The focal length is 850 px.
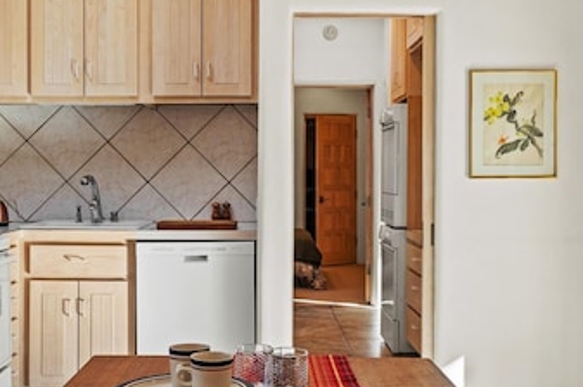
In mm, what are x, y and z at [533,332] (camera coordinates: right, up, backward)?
(1166, -670, -4151)

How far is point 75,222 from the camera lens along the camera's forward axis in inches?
188

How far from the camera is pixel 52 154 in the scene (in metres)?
4.89

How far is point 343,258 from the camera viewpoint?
11.0 meters

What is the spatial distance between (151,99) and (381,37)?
3454 millimetres

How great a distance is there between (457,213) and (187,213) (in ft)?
5.31

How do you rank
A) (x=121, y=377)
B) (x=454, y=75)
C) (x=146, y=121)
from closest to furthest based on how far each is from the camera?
1. (x=121, y=377)
2. (x=454, y=75)
3. (x=146, y=121)

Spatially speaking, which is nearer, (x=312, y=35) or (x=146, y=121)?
(x=146, y=121)

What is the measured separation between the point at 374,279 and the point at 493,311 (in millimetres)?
3790

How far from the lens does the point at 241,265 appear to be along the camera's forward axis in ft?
14.2

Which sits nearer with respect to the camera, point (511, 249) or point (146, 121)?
point (511, 249)

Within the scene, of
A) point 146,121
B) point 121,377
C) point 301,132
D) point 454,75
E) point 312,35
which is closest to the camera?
point 121,377

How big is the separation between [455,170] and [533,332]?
871 mm

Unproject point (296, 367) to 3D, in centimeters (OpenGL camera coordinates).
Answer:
(1, -33, -164)

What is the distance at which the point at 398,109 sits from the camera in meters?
5.64

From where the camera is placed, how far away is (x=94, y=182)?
4797mm

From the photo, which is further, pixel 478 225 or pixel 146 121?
pixel 146 121

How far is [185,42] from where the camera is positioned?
4.46m

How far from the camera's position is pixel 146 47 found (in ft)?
14.7

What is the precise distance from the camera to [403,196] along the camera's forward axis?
5537mm

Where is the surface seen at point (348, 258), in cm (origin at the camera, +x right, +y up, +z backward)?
(74, -84, -1107)

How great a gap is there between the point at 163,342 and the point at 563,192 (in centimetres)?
209

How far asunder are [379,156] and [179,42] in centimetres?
266
